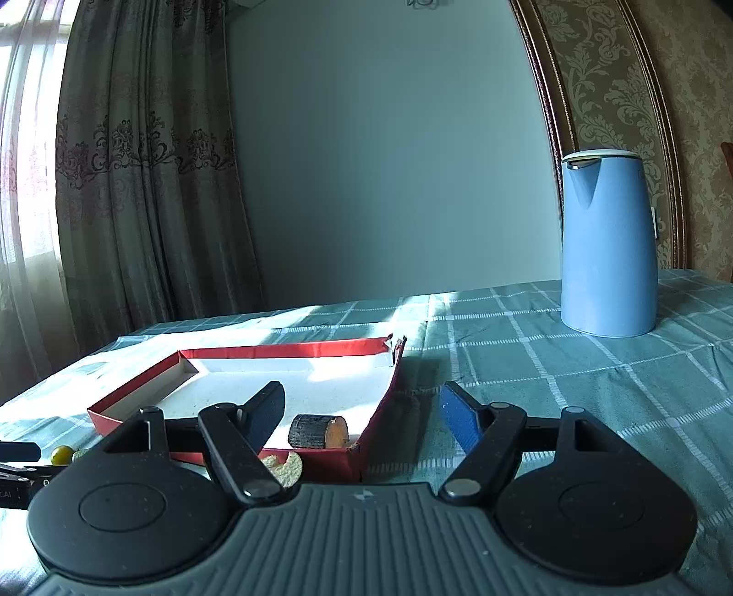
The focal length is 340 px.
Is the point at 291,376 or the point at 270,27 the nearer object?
the point at 291,376

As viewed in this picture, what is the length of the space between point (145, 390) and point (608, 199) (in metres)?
0.62

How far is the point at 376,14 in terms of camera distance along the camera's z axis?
962 millimetres

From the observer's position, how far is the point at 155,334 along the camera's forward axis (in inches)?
27.46

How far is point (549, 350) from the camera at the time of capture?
13.63 inches

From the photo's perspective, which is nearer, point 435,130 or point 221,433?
point 221,433

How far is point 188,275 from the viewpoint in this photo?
3.666 ft

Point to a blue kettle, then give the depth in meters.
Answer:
(607, 248), 0.328 meters

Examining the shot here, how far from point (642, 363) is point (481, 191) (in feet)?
2.82

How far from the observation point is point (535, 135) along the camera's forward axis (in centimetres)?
86.6

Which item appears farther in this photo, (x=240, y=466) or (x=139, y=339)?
(x=139, y=339)

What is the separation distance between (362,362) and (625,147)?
0.93 meters

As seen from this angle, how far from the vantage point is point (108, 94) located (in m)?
0.78

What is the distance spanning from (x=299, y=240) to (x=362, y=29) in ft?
2.96

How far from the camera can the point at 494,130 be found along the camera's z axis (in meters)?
0.93

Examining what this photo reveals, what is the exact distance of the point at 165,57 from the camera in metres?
0.93

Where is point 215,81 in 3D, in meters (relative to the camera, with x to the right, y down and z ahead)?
(-0.682, -1.035, 1.232)

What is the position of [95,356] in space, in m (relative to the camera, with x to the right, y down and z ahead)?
(-0.598, 0.115, 0.591)
